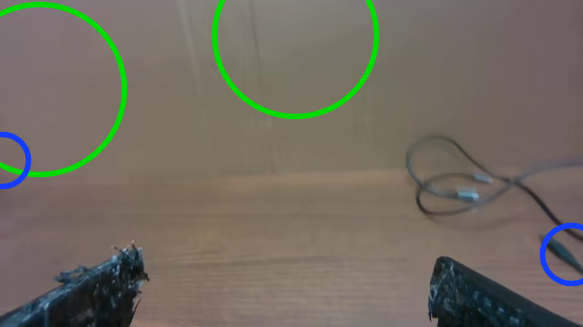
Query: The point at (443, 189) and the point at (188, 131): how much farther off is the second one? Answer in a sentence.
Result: The difference in camera distance, the point at (188, 131) minus the point at (443, 189), is 15 centimetres.
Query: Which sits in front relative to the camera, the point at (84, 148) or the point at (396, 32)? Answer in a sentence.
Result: In the depth comparison of the point at (84, 148) and the point at (396, 32), the closer one is the point at (396, 32).
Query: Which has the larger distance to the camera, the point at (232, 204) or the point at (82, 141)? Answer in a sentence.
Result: Of the pair the point at (232, 204) and the point at (82, 141), the one farther out is the point at (82, 141).
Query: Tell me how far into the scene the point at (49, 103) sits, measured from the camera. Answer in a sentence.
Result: The distance between the lens and the point at (49, 103) is 70 centimetres.
